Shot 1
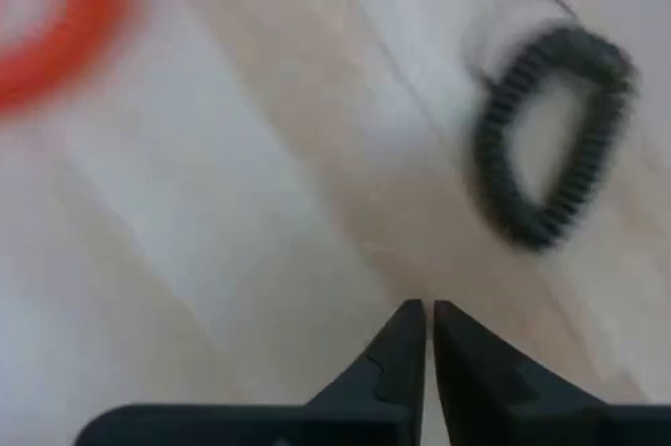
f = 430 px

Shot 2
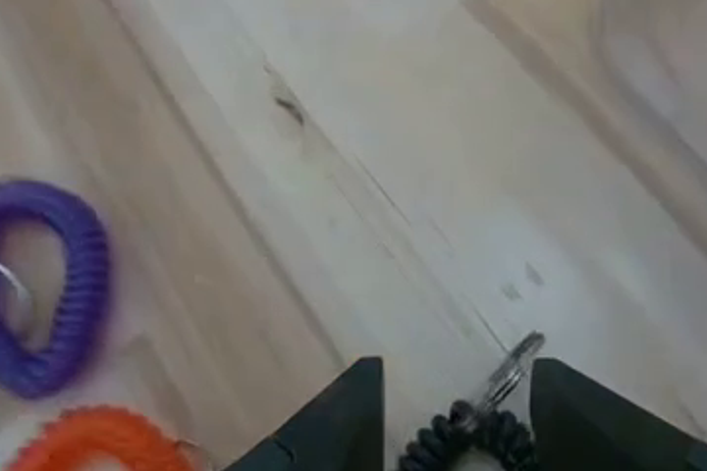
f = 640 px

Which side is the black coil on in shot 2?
Right.
